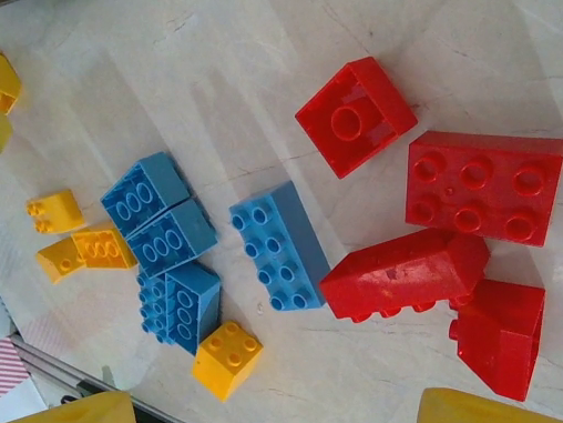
Question: The blue brick at (270, 221) is the goal; which way does the red studded plastic brick at (488, 185) move relative to the camera: farther or closer?
1: farther 2: closer
Answer: 1

Question: To reach the blue brick at (270, 221), does the red studded plastic brick at (488, 185) need to go left or right, judging by the image?
1: left 2: right
Answer: 1

Question: If the robot picked up the red lego at (357, 113), which horizontal direction would it need to carry it to reach the red studded plastic brick at (488, 185)?
1: left 2: right
Answer: 2

Question: To be placed on the red lego at (357, 113), does the blue brick at (270, 221) have to go down or up in the frame?
1: down 2: up
Answer: 2

Question: Is the width of the red lego at (357, 113) shorter than 0.025 m?
1: No 2: Yes
Answer: 1

Question: Quick check: is the blue brick at (270, 221) less than 0.073 m wide?
1: Yes 2: No
Answer: 1

